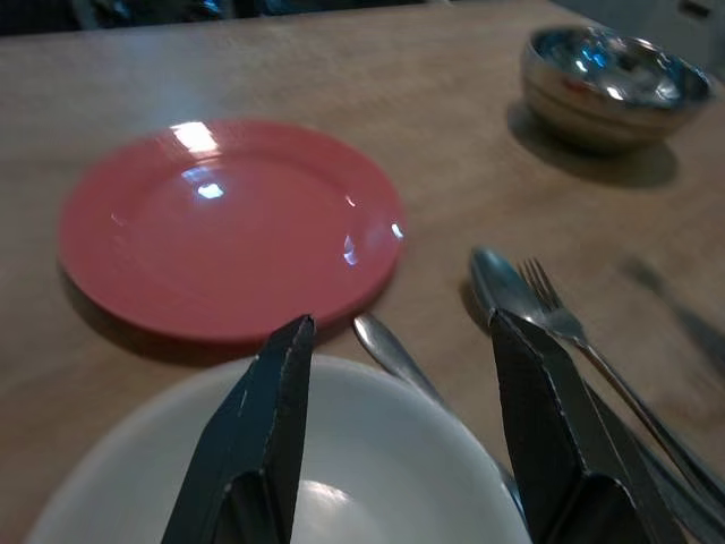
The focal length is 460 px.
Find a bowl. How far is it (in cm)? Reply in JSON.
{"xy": [607, 107], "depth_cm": 35.8}
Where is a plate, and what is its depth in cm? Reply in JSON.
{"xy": [215, 231], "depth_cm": 27.2}
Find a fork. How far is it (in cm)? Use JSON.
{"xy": [555, 317], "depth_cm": 25.7}
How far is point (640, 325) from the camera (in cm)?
26.6
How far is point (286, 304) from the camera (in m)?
0.24
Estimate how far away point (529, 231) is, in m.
0.31
